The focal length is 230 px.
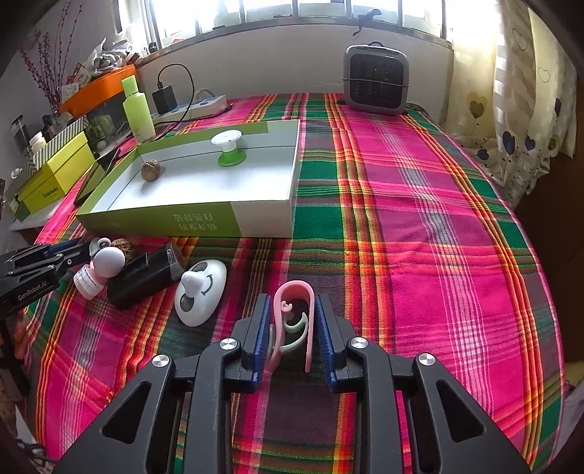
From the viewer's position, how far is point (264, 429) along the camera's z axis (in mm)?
85

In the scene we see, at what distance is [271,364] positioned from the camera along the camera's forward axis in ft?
0.35

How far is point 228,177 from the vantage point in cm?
22.1

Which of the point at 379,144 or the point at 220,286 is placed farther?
the point at 379,144

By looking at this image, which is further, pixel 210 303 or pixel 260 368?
pixel 210 303

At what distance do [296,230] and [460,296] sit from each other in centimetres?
13.0

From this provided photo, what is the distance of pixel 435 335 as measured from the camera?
0.11 meters

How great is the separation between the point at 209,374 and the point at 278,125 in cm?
24.5

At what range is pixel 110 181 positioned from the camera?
0.21 meters

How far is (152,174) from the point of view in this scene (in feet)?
0.76

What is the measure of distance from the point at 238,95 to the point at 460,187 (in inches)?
23.50

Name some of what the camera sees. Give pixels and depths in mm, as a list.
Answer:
- shallow green-and-white box (190, 222): 157 mm
- black block (146, 274): 128 mm
- white panda-face holder (201, 292): 116 mm
- walnut (150, 170): 229 mm
- grey heater (376, 80): 288 mm
- green-and-white spool (230, 148): 222 mm

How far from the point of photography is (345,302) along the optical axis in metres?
0.13

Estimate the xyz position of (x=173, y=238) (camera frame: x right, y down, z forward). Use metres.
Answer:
(-0.098, -0.006, 0.173)

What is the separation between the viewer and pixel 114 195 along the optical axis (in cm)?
22.3

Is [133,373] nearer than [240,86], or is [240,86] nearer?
[133,373]

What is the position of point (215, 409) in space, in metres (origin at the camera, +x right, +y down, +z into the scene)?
(-0.020, 0.044, 0.046)
